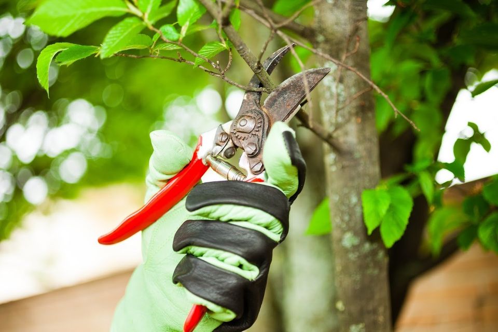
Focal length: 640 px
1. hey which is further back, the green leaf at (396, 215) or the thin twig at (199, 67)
The green leaf
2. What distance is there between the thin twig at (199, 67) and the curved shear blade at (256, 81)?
Around 4.2cm
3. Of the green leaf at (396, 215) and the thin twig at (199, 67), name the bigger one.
The thin twig
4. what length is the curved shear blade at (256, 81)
Around 6.4cm
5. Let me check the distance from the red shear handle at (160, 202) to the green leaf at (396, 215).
Around 19.6cm
